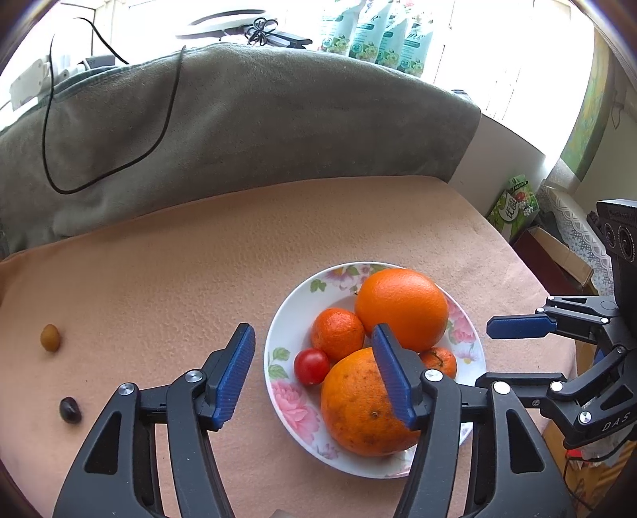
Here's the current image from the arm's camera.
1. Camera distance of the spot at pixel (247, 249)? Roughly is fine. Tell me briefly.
It's 0.25 m away.
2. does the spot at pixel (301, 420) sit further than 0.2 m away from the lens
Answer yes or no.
No.
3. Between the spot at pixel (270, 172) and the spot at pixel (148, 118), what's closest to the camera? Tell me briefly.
The closer one is the spot at pixel (148, 118).
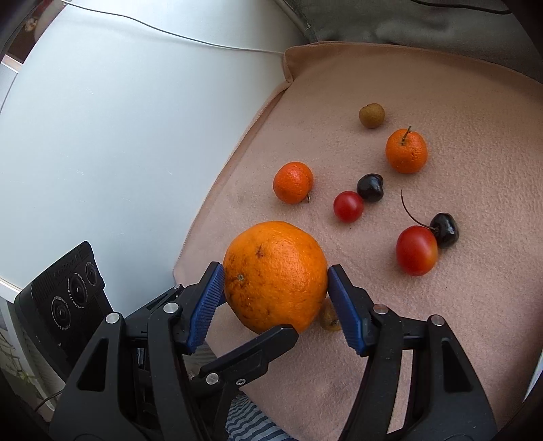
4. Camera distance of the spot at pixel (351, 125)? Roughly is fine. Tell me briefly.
It's 0.20 m away.
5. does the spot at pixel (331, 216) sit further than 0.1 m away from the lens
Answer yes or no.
Yes.
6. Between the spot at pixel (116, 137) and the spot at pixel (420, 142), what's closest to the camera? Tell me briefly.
The closer one is the spot at pixel (420, 142).
